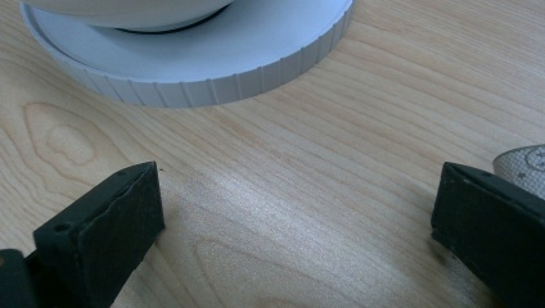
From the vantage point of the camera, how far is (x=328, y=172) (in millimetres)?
104

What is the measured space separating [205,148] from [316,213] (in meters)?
0.049

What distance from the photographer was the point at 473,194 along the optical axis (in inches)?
2.68

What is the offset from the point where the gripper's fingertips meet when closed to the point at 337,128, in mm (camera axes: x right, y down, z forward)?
(17, -17, 0)

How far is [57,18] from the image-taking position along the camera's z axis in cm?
12.6

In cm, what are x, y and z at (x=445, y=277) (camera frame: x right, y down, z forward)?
(5.5, 3.9, 8.7)

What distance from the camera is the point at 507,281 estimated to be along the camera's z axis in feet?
0.205

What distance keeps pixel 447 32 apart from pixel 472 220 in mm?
110

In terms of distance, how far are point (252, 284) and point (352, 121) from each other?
0.072 metres

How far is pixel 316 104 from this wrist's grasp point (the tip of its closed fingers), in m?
0.030

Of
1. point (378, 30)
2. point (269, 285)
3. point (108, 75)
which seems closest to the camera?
point (269, 285)

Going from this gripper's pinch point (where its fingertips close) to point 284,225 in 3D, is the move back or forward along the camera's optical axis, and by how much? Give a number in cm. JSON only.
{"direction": "back", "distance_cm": 1.7}

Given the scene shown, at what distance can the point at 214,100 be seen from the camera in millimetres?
116

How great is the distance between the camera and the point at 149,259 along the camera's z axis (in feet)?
0.296

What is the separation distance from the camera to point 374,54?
0.429 ft

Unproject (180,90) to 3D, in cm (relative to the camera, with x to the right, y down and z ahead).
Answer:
(-3.6, -2.5, 11.0)

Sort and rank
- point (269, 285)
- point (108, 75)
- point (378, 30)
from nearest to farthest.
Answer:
1. point (269, 285)
2. point (108, 75)
3. point (378, 30)

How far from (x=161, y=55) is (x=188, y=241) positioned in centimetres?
7.6

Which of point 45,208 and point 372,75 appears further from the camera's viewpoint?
point 372,75

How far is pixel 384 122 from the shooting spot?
0.114 m

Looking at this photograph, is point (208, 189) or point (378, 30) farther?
point (378, 30)

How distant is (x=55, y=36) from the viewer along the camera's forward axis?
0.121m

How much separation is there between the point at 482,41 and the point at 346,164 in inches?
3.90

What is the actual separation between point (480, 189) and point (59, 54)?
0.153 m

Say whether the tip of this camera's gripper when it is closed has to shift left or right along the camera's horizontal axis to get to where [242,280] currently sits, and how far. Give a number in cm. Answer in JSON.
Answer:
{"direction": "left", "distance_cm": 1.8}

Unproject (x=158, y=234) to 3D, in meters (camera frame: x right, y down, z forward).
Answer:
(-0.038, 0.027, 0.094)

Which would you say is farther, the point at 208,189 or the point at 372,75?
the point at 372,75
